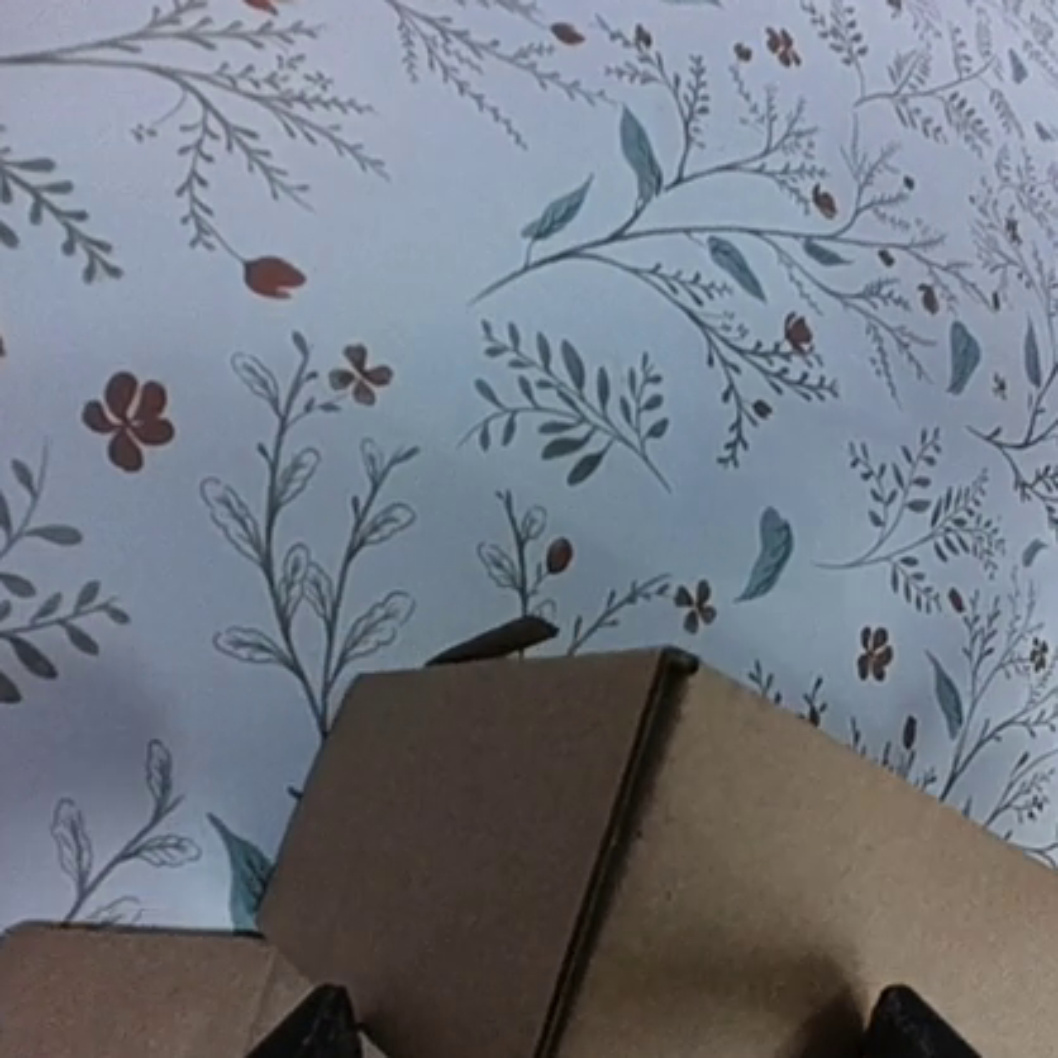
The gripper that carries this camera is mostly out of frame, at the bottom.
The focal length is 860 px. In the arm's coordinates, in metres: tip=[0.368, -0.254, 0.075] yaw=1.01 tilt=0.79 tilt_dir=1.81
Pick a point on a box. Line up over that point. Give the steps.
Box: at (613, 904)
Going straight down, the gripper lands at: (613, 1039)
Gap right in the image ≈ -0.009 m
Gap up in the image ≈ 0.022 m
Image right, in the arm's axes = (cos(yaw), sin(yaw)) = (cos(1.01), sin(1.01)) = (0.532, 0.847)
Image up, in the arm's axes = (-sin(yaw), cos(yaw)) = (-0.847, 0.532)
Move = gap right * image right + gap up * image up = -0.009 * (0.532, 0.847) + 0.022 * (-0.847, 0.532) = (-0.023, 0.004) m
Target = tip + move = (0.368, -0.254) + (-0.023, 0.004) = (0.345, -0.250) m
Length of the move = sqrt((-0.023)^2 + 0.004^2) = 0.023 m
Lined up to begin with (within 0.02 m)? 0.023 >= 0.02, so no
